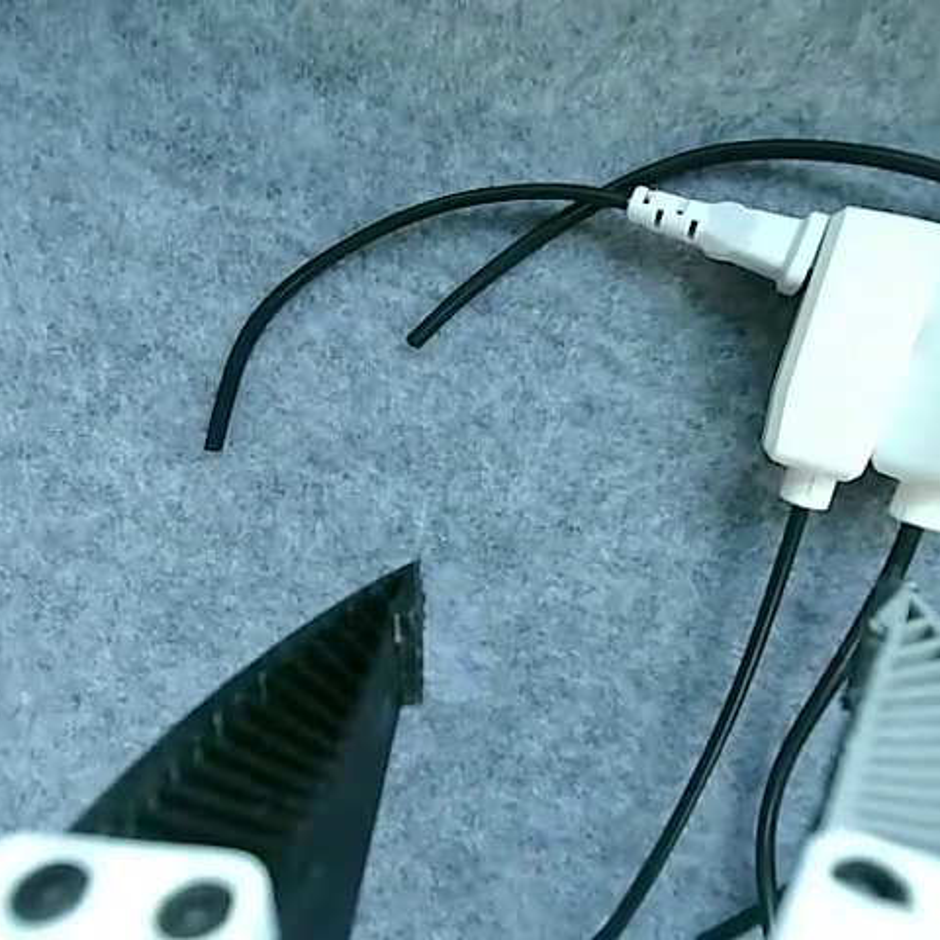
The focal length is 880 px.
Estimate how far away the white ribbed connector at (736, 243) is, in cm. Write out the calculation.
Physical size ≈ 3.2 cm
Opposite edges: (659, 232), (816, 255)
Size in pixels = √((816 - 659)² + (255 - 232)²) = 159 px
Depth = focal length × physical size / size in pixels = 880 × 3.2 / 159 = 17.7 cm
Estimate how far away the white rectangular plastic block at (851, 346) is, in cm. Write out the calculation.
Physical size ≈ 5.5 cm
Opposite edges: (797, 504), (897, 216)
Size in pixels = √((897 - 797)² + (504 - 216)²) = 305 px
Depth = focal length × physical size / size in pixels = 880 × 5.5 / 305 = 15.9 cm
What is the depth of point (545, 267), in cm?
20.2
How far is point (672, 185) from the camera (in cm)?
19.5
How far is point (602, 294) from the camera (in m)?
0.200
